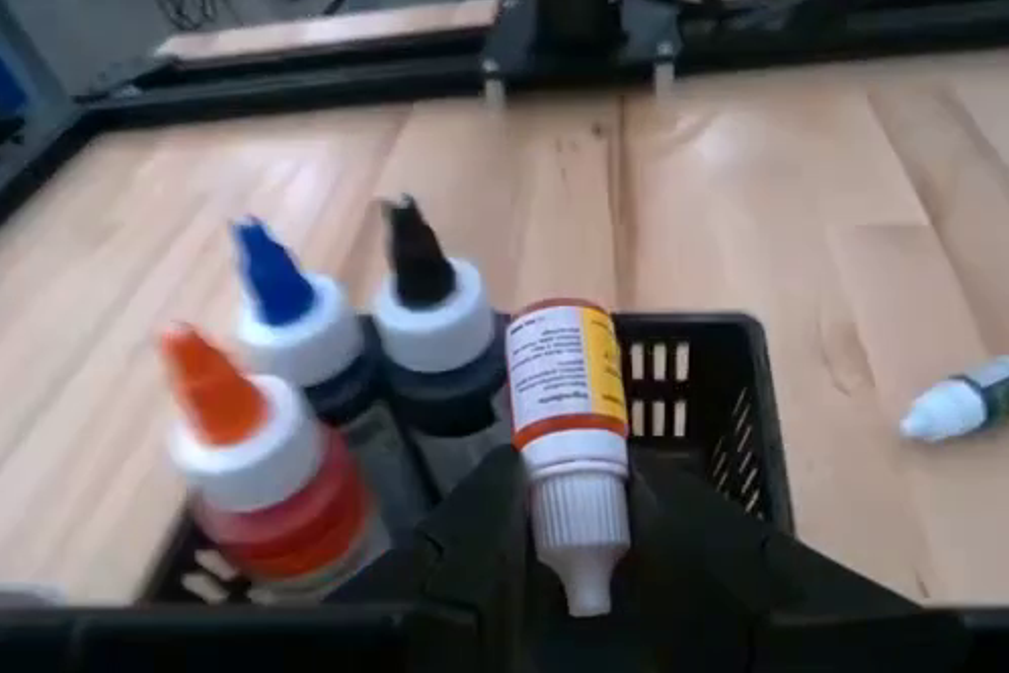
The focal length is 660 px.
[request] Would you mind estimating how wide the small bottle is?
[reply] Probably around 16mm.
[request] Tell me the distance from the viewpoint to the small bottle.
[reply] I'd estimate 104mm.
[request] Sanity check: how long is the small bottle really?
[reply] 52mm, roughly.
